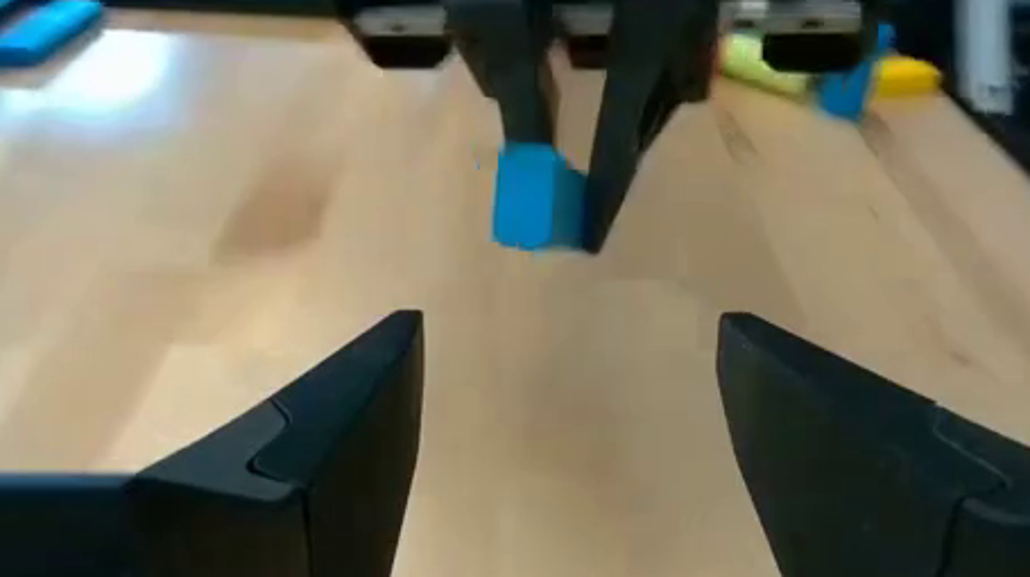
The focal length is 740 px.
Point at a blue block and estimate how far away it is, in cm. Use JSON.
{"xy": [537, 182], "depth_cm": 19.9}
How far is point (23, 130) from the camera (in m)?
0.429
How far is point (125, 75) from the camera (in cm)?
49.0
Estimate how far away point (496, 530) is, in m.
0.243
